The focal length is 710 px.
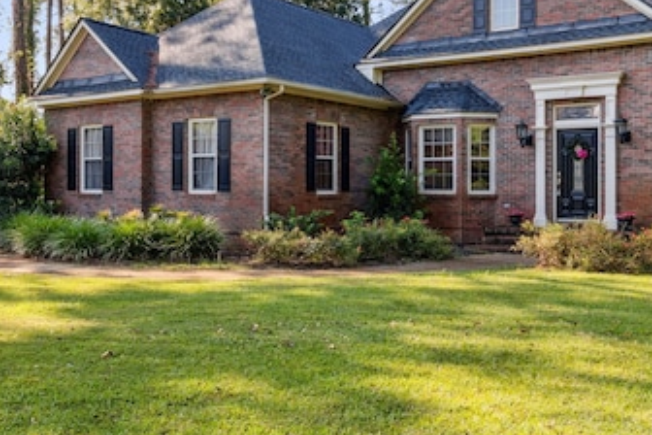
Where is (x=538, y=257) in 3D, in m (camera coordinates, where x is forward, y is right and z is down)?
(12.11, 3.63, 0.67)

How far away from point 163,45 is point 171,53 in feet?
2.60

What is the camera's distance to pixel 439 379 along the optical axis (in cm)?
505

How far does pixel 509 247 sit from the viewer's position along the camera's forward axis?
49.9 feet

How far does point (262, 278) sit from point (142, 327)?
154 inches

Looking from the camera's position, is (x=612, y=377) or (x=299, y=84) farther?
(x=299, y=84)

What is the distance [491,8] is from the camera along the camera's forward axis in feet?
51.7

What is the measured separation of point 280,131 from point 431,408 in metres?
10.8

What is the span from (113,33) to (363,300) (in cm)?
1243

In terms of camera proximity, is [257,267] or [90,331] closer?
[90,331]

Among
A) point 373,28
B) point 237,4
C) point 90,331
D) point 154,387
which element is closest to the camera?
point 154,387

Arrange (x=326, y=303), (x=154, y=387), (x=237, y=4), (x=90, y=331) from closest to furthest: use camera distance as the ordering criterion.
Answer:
1. (x=154, y=387)
2. (x=90, y=331)
3. (x=326, y=303)
4. (x=237, y=4)

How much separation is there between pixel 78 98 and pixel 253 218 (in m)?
6.09

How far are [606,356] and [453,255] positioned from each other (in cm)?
799

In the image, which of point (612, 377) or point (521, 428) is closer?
point (521, 428)

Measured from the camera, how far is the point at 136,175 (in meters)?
16.6

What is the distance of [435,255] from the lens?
13.3 m

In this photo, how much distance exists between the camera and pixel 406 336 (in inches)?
249

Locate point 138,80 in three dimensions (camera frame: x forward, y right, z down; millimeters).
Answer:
(16376, -4362, -3195)

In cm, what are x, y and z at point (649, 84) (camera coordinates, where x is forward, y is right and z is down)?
(1385, 637, -263)

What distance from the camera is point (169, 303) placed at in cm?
806

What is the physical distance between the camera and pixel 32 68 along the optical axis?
80.2ft

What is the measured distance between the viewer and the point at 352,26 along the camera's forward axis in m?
21.3
